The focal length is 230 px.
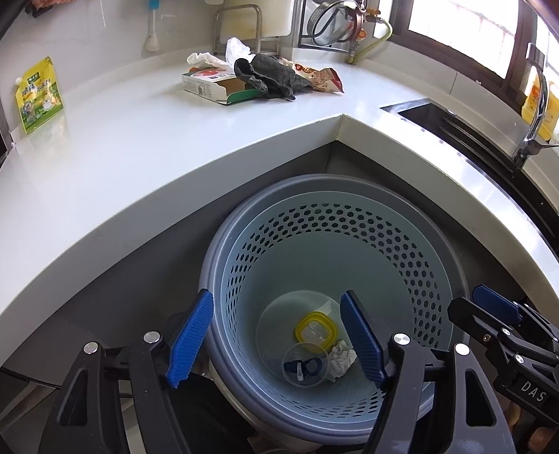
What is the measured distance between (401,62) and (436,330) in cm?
79.3

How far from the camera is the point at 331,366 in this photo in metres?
0.319

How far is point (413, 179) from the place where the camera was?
0.214 m

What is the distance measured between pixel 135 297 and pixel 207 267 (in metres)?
0.077

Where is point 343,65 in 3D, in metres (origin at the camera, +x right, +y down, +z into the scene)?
(0.207, -0.525, 0.572)

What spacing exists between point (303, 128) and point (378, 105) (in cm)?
18.6

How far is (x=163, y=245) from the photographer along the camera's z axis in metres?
0.163

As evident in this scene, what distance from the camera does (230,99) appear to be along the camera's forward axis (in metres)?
0.213

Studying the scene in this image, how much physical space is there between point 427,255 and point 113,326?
1.145 ft

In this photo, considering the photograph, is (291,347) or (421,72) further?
(421,72)

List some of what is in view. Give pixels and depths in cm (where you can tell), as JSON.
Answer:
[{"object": "pale blue perforated trash basket", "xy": [399, 224], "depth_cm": 25.7}, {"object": "snack wrapper", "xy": [321, 81], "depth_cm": 27.4}, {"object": "grey cloth", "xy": [273, 79]}, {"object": "faucet", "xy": [542, 102]}, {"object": "sink", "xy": [461, 132]}, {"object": "yellow-rimmed lid", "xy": [316, 332], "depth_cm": 37.9}]

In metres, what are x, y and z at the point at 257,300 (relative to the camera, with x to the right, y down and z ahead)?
(-0.034, 0.117, 0.344)

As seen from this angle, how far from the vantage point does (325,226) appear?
0.304m

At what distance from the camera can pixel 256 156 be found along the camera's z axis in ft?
0.586

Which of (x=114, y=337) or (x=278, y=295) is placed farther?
(x=278, y=295)

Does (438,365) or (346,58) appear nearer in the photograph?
(438,365)

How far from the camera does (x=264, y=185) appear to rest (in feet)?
0.747

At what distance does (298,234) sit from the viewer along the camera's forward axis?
0.305 metres
